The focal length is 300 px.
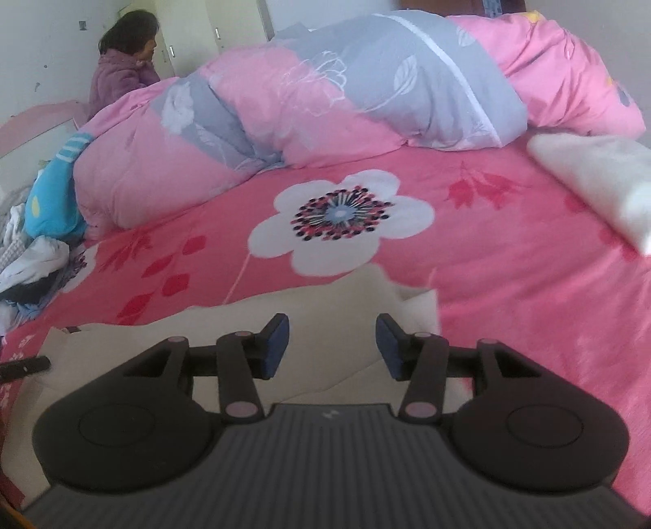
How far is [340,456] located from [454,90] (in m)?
0.490

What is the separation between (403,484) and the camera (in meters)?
0.038

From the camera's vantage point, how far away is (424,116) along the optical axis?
0.438 meters

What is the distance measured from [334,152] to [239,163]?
0.189 m

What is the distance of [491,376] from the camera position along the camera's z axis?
0.067 metres

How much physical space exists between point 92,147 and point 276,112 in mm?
425

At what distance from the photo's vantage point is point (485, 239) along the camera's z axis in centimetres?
30.8

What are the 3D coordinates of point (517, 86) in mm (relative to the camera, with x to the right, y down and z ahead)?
(321, -288, 394)

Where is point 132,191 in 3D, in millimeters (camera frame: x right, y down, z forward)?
(-389, -120, 496)

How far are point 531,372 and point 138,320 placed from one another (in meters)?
0.405

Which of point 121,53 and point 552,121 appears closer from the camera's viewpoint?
point 552,121

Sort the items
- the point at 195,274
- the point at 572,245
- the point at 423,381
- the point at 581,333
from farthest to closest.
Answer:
the point at 195,274 → the point at 572,245 → the point at 581,333 → the point at 423,381

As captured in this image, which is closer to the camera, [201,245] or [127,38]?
[201,245]

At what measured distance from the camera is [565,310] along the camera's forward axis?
0.201 metres

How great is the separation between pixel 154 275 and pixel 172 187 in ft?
0.636

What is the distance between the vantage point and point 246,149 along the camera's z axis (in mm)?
549

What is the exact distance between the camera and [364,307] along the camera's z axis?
20.0 cm

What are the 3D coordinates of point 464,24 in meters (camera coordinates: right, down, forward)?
(0.225, -0.387, 0.369)

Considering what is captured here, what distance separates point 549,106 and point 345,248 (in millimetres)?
468

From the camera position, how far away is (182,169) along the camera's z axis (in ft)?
1.671

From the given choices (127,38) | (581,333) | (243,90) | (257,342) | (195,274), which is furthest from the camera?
(127,38)

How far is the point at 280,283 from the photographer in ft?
1.081

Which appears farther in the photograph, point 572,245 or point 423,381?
point 572,245
